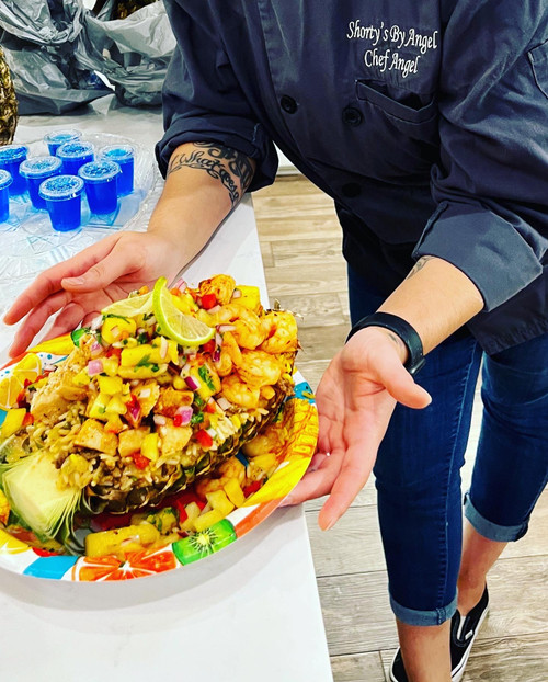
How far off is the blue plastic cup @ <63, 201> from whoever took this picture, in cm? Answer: 106.7 centimetres
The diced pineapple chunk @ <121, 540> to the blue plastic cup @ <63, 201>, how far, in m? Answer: 0.470 metres
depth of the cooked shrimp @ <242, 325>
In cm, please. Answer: 76.7 centimetres
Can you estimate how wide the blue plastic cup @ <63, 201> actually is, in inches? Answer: 1.5 inches
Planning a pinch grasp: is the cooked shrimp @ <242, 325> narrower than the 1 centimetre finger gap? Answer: no
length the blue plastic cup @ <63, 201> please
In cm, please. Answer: 6.0 centimetres
